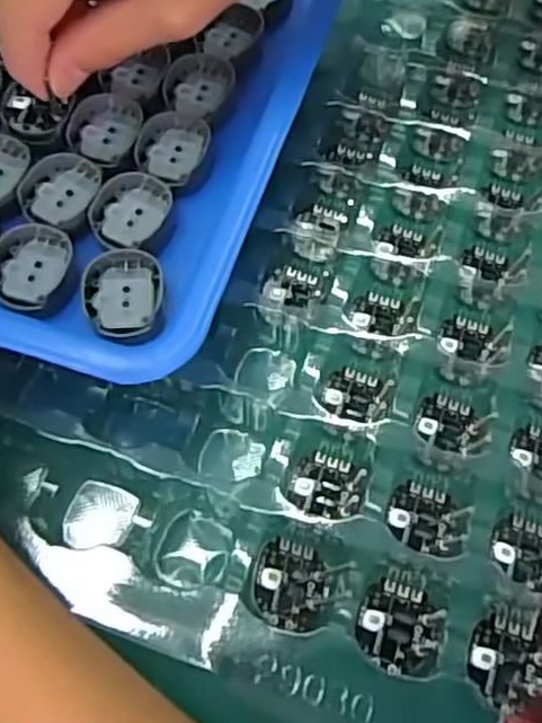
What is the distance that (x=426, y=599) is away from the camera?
0.224 metres

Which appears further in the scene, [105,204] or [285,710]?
[105,204]

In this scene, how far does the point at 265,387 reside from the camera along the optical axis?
0.255 metres

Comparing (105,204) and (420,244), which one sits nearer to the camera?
(105,204)

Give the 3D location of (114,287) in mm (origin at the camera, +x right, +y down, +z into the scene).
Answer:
(-50, -25, 236)

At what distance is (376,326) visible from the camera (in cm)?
26.3

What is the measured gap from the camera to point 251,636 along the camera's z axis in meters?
0.222

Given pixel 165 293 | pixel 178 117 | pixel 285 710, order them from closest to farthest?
pixel 285 710, pixel 165 293, pixel 178 117

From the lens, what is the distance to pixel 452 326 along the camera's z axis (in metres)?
0.259

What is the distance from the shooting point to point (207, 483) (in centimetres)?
24.0

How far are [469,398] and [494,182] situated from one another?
93mm

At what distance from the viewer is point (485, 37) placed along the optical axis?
312 mm

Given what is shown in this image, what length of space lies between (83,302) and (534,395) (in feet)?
0.500

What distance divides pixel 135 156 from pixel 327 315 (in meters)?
0.089

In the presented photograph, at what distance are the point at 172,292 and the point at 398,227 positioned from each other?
3.73 inches

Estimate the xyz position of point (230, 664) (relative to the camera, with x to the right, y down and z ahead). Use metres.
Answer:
(-0.011, 0.082, 0.213)

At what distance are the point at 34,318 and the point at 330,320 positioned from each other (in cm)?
10.1

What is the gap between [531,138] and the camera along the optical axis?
11.58 inches

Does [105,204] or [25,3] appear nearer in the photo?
[25,3]

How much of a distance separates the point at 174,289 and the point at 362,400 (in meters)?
0.073

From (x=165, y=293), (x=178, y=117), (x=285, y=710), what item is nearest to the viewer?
(x=285, y=710)

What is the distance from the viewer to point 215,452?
0.245 meters

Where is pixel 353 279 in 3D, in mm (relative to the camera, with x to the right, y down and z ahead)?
(31, -31, 268)
